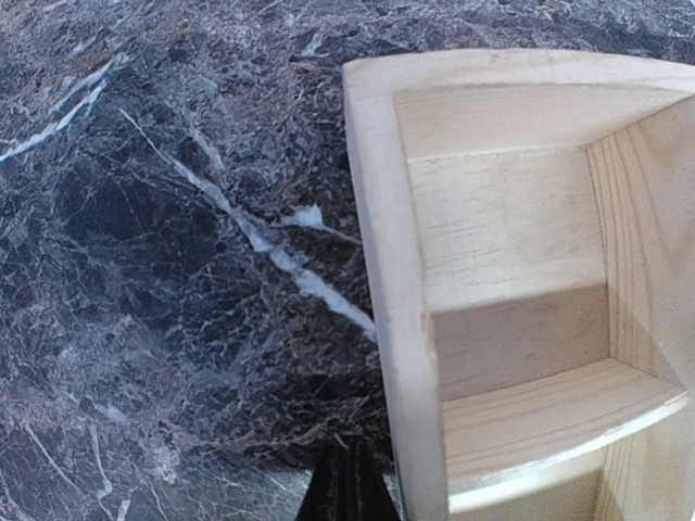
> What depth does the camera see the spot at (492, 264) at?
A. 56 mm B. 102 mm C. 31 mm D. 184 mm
B
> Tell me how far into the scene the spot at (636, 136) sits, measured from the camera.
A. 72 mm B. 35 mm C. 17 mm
A
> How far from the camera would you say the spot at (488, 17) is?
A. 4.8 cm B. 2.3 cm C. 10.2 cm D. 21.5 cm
C
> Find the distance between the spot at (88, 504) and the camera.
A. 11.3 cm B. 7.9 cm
A
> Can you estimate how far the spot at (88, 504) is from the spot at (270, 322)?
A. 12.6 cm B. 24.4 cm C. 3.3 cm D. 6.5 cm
A
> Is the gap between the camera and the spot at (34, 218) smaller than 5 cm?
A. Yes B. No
B
